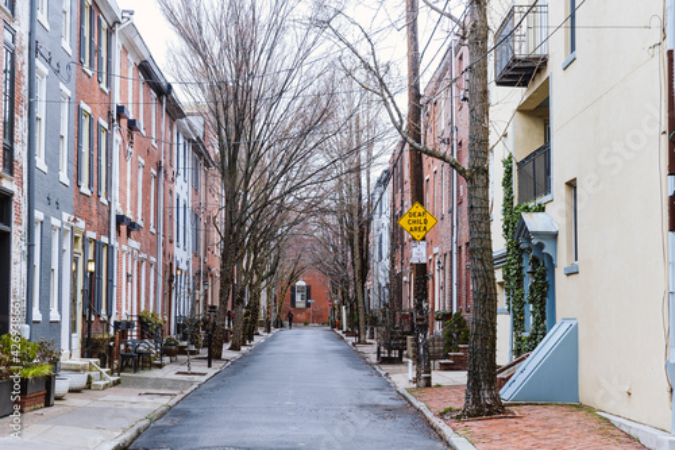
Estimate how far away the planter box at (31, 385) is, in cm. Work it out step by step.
Endpoints: (21, 387), (45, 383)
Actual span ≈ 36.6 cm
Span in pixels = √((45 − 21)² + (387 − 383)²) = 24 px
Focal length ≈ 960 px
Distance from the camera = focal length × actual span ÷ span in pixels = 960 × 36.6 ÷ 24 = 1464.0 cm
